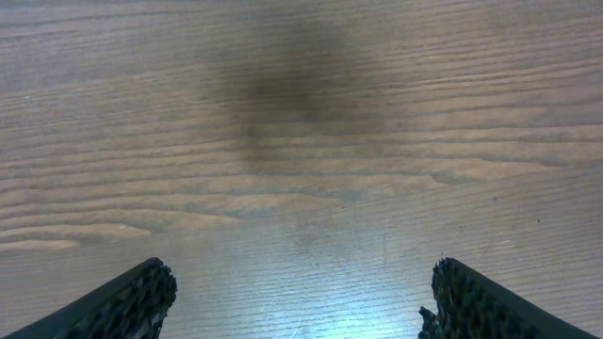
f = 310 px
pixel (566,231) distance from lens (millimetres) = 250
pixel (579,186) camera range (millimetres) = 254
depth at pixel (543,319) (millimetres) = 59
camera-to-pixel (457,239) distance (millimetres) = 250
range to pixel (530,119) (millimetres) = 261
